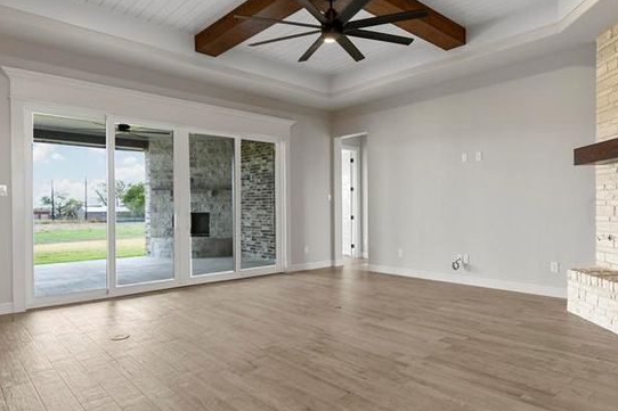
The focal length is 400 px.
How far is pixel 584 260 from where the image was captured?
4.34 m

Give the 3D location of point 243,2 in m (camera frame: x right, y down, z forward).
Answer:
(-0.66, -2.15, 4.38)

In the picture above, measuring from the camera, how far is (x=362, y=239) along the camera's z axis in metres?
9.34

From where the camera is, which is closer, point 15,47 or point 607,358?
point 607,358

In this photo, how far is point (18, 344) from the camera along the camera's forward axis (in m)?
3.60

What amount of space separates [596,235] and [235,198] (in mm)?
4932

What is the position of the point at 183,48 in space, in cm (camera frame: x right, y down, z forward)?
(-155, -199, 530)

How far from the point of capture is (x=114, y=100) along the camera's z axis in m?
5.38

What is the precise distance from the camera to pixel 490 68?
17.1 ft

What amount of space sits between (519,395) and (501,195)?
347cm

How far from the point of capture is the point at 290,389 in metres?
2.46

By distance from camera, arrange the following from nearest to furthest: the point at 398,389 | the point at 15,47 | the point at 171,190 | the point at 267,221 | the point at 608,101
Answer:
the point at 398,389 < the point at 608,101 < the point at 15,47 < the point at 171,190 < the point at 267,221

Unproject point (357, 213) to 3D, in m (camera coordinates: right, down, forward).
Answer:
(1.19, 0.19, 9.33)

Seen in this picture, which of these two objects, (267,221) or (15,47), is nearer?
(15,47)

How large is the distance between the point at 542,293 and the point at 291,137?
4.63m

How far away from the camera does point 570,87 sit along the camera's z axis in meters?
4.48

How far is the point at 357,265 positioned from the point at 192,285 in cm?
312

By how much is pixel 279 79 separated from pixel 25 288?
13.8ft

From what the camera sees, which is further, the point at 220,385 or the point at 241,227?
the point at 241,227

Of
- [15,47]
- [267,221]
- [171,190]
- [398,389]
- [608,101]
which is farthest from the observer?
[267,221]

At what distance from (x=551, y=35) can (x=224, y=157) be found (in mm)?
4695

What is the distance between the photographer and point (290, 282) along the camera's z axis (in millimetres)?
5998

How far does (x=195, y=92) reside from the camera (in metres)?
6.03
